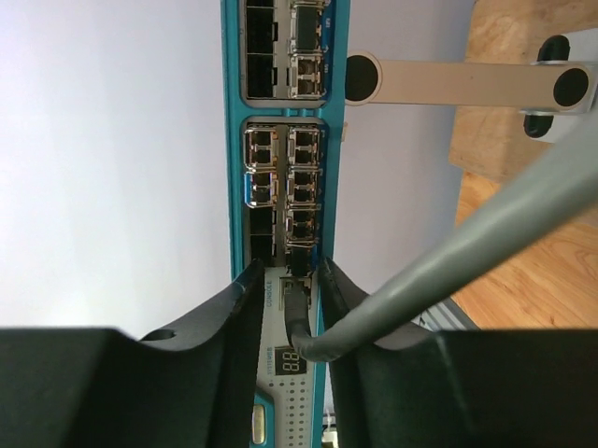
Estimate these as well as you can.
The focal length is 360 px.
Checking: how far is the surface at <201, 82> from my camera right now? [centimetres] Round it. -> 53 centimetres
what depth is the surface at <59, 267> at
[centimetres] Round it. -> 60 centimetres
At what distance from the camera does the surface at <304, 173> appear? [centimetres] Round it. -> 13 centimetres
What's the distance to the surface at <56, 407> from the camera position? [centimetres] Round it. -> 3 centimetres
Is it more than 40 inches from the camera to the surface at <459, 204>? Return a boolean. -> False
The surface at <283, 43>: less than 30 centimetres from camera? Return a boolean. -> True
